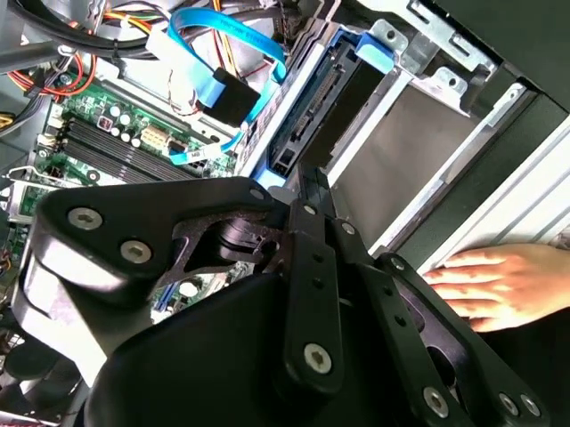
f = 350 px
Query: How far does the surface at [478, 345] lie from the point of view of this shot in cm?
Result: 9.6
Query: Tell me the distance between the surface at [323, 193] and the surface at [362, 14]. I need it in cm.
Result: 7.9
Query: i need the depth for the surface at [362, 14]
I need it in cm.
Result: 14.9
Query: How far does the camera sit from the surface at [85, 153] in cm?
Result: 30.4
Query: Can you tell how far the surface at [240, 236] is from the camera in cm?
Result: 11.1
